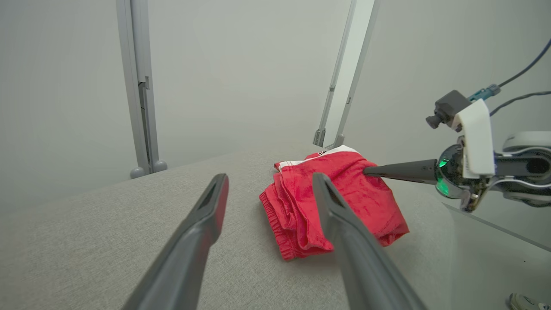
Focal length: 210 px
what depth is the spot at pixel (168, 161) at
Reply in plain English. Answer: It's roughly 71.5 cm from the lens.
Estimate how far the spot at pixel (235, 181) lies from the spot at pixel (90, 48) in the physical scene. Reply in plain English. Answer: The distance is about 44.9 cm.
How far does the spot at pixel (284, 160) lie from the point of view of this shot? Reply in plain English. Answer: About 51.8 cm from the camera.
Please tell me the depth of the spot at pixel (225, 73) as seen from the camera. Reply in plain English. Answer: I'd estimate 73.6 cm.
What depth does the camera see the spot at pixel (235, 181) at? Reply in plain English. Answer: Somewhere near 39.2 cm.
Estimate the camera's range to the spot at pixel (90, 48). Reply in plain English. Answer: About 45.5 cm from the camera.
